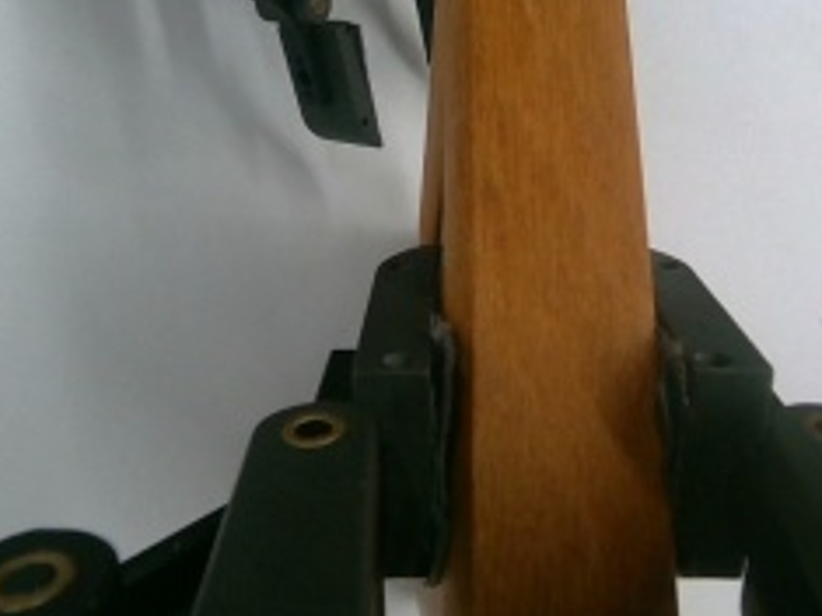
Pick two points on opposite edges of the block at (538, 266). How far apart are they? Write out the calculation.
Real span ≈ 2.4 cm
Edge pixels: (444, 271), (650, 261)
Span in the image = √((650 − 444)² + (271 − 261)²) = 206 px
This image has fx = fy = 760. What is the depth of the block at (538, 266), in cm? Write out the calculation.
Depth = focal length × real span / span in the image = 760 × 2.4 / 206 = 8.9 cm
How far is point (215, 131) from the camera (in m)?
0.243
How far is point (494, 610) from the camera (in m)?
0.075
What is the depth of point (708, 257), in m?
0.325
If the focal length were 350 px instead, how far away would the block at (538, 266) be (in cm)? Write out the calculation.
Depth = focal length × real span / span in the image = 350 × 2.4 / 206 = 4.1 cm
